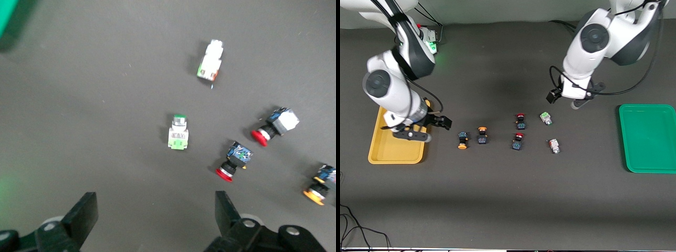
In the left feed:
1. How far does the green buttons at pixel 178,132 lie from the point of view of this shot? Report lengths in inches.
14.9 in
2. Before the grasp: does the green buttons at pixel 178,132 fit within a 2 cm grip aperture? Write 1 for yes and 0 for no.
0
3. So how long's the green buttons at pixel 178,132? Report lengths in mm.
66 mm
